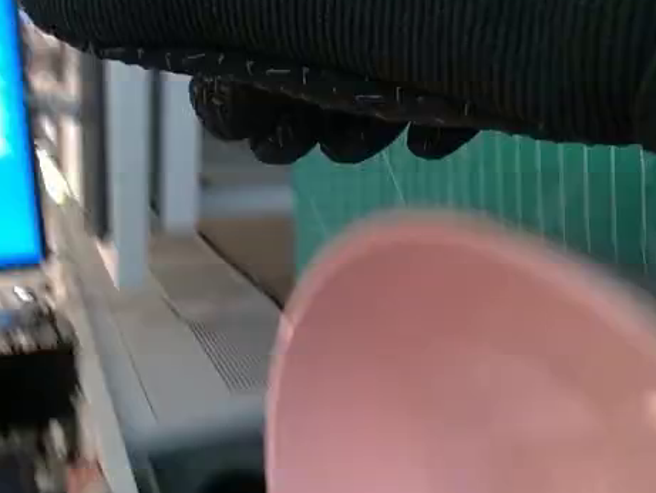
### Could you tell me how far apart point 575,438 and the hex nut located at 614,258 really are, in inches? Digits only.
can't see any hex nut

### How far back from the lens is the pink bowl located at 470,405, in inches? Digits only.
6.8

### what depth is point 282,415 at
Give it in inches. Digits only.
7.3

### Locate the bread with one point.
not visible

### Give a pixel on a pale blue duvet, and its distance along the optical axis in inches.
not in this picture

